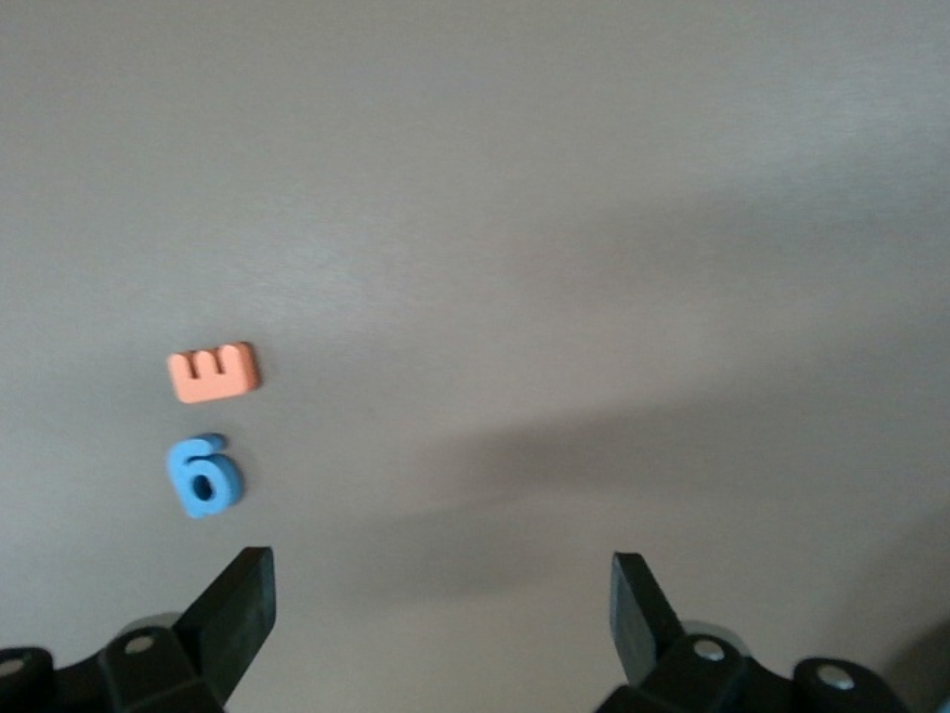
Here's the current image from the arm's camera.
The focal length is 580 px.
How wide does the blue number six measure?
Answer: My estimate is 2.6 centimeters.
